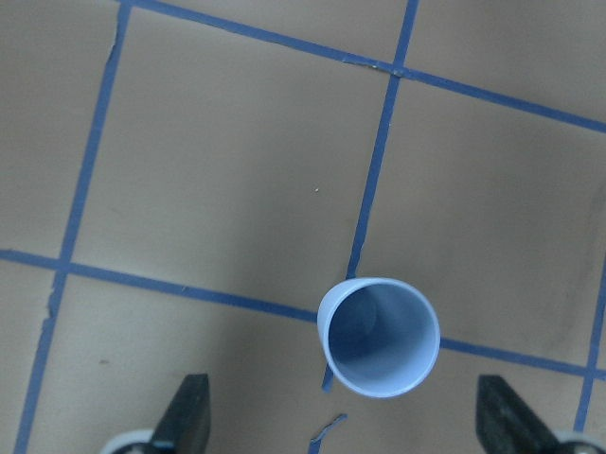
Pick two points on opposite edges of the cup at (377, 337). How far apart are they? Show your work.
True span ≈ 8.0 cm
Edge pixels: (320, 337), (439, 337)
Span in the image = 439 - 320 = 119 px
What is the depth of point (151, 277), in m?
0.376
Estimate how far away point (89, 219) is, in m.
0.372
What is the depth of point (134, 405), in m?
0.372
